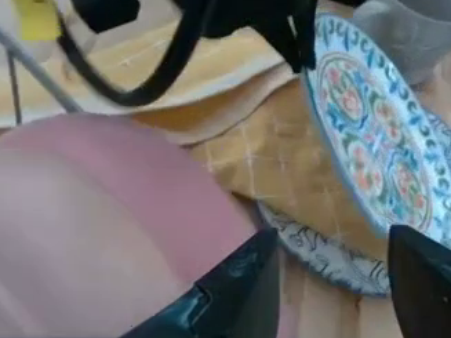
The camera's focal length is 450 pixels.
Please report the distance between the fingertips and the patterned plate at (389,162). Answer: About 10.0 in
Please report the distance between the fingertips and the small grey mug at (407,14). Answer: About 13.5 in
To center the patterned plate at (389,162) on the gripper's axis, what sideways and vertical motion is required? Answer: Right 2.7 in / down 2.2 in
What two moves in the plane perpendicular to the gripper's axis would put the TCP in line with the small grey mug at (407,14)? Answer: Right 3.7 in / up 2.0 in
